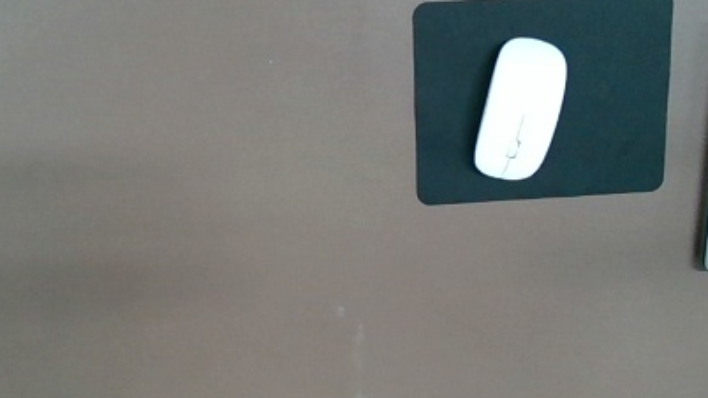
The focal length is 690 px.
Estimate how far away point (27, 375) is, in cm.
58.5
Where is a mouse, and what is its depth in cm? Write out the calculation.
Pixel: (523, 106)
Opposite edges: (503, 178), (541, 39)
Span in the image = √((541 - 503)² + (178 - 39)²) = 144 px
Real span ≈ 11.1 cm
Distance from the camera = focal length × real span / span in the image = 690 × 11.1 / 144 = 53.2 cm
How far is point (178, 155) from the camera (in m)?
0.548
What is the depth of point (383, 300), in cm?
58.0
